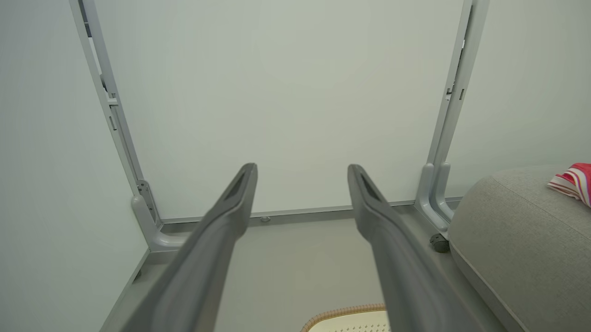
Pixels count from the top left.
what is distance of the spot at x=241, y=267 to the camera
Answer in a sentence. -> Looking through the camera, the spot at x=241, y=267 is about 26.9 inches away.
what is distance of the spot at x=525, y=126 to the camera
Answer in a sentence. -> Looking through the camera, the spot at x=525, y=126 is about 30.6 inches away.
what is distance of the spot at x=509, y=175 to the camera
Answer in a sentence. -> Looking through the camera, the spot at x=509, y=175 is about 20.5 inches away.
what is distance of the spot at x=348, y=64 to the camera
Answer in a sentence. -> Looking through the camera, the spot at x=348, y=64 is about 24.6 inches away.
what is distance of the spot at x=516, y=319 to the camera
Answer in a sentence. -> Looking through the camera, the spot at x=516, y=319 is about 16.7 inches away.
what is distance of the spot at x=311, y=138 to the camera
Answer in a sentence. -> Looking through the camera, the spot at x=311, y=138 is about 27.7 inches away.
